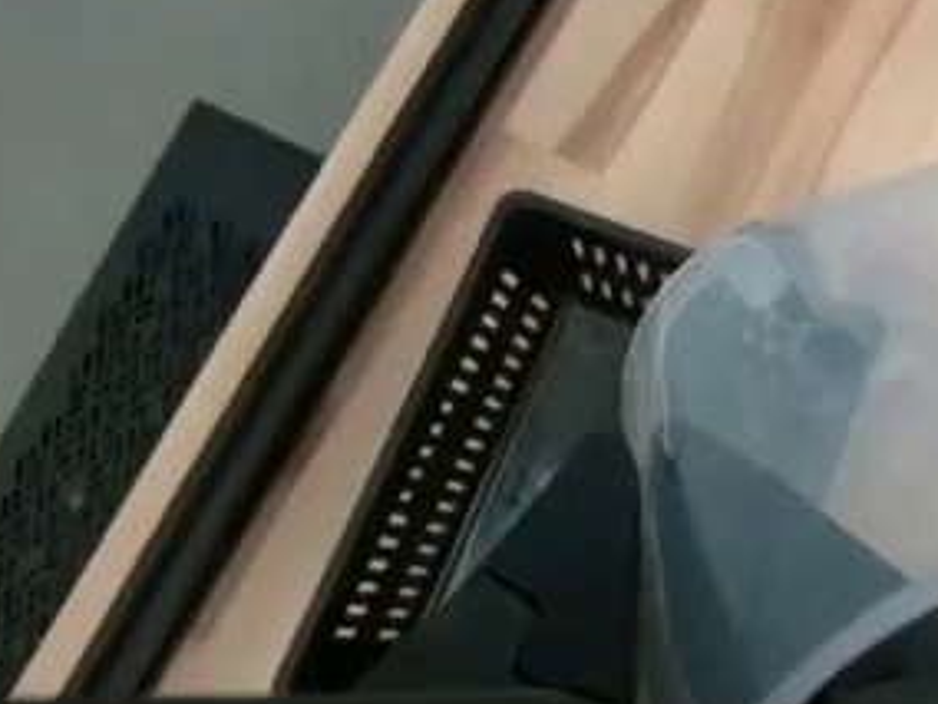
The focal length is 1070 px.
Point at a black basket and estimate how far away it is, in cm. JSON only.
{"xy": [566, 266], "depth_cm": 31.6}
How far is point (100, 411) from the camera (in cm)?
67.7
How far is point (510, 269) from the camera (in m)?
0.306
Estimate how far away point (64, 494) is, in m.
0.668
